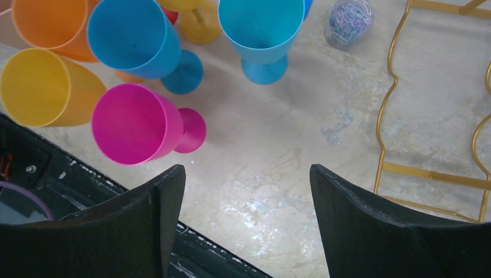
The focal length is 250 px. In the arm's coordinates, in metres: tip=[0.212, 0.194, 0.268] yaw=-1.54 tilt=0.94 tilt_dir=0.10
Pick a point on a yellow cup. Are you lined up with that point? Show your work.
Yellow cup: pixel (51, 90)
Where the gripper would land if lowered vertically: (264, 159)
Error right in the picture ≈ -0.255 m
Error up in the picture ≈ 0.087 m
Picture right, in the arm's axes = (cos(yaw), sin(yaw)) = (cos(-1.54), sin(-1.54)) = (0.031, -1.000)
Picture up, in the arm's axes = (-sin(yaw), cos(yaw)) = (1.000, 0.031)
Move = error right · picture right + error up · picture up = -0.255 · (0.031, -1.000) + 0.087 · (1.000, 0.031) = (0.079, 0.258) m
Target = tip + move = (0.212, 0.194) + (0.079, 0.258) = (0.291, 0.452) m
Length of the move = √(0.079² + 0.258²) = 0.270 m
Lined up (within 0.02 m)? 0.270 ≥ 0.02, so no
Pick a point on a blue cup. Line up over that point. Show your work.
Blue cup: pixel (132, 36)
Where the gripper would land if lowered vertically: (264, 159)
Error right in the picture ≈ -0.154 m
Error up in the picture ≈ 0.152 m
Picture right, in the arm's axes = (cos(yaw), sin(yaw)) = (cos(-1.54), sin(-1.54)) = (0.031, -1.000)
Picture up, in the arm's axes = (-sin(yaw), cos(yaw)) = (1.000, 0.031)
Move = error right · picture right + error up · picture up = -0.154 · (0.031, -1.000) + 0.152 · (1.000, 0.031) = (0.147, 0.159) m
Target = tip + move = (0.212, 0.194) + (0.147, 0.159) = (0.359, 0.353) m
Length of the move = √(0.147² + 0.159²) = 0.217 m
Lined up to begin with (within 0.02 m)? 0.217 ≥ 0.02, so no
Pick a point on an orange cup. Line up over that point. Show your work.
Orange cup: pixel (50, 20)
Where the gripper would land if lowered vertically: (264, 159)
Error right in the picture ≈ -0.249 m
Error up in the picture ≈ 0.168 m
Picture right, in the arm's axes = (cos(yaw), sin(yaw)) = (cos(-1.54), sin(-1.54)) = (0.031, -1.000)
Picture up, in the arm's axes = (-sin(yaw), cos(yaw)) = (1.000, 0.031)
Move = error right · picture right + error up · picture up = -0.249 · (0.031, -1.000) + 0.168 · (1.000, 0.031) = (0.160, 0.254) m
Target = tip + move = (0.212, 0.194) + (0.160, 0.254) = (0.372, 0.448) m
Length of the move = √(0.160² + 0.254²) = 0.300 m
Lined up to begin with (within 0.02 m)? 0.300 ≥ 0.02, so no
